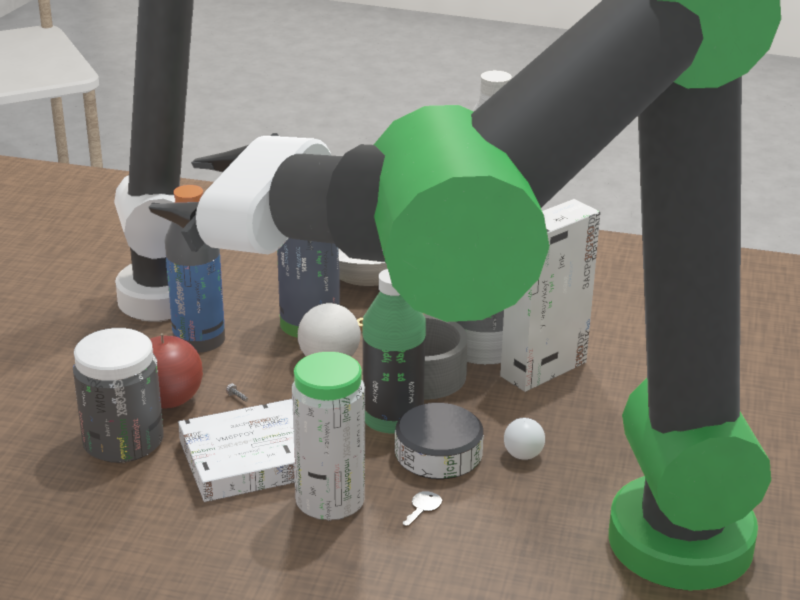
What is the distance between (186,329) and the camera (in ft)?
4.876

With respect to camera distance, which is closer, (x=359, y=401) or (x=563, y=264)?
(x=359, y=401)

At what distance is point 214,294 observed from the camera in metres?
1.476

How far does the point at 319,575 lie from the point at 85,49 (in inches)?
145.91

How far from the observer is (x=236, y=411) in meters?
1.364

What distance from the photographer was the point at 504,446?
1.359 metres

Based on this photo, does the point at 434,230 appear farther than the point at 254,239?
No

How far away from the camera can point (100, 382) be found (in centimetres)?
128.0

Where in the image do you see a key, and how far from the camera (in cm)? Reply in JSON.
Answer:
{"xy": [423, 505], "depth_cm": 127.3}

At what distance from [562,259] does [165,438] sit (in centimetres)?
43.4

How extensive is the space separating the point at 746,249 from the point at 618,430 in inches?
17.39

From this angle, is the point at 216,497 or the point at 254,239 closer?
the point at 254,239

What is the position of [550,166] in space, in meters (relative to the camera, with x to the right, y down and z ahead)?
(0.093, -0.082, 0.849)

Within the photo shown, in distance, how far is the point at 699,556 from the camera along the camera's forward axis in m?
1.168

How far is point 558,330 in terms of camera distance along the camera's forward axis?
143.5cm

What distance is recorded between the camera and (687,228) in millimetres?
1030

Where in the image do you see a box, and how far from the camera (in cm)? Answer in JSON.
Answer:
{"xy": [240, 449], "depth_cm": 131.0}

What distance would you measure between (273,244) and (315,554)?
40.1 centimetres

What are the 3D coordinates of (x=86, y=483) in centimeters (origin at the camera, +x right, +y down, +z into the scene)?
(-29.5, 17.3, 130.1)
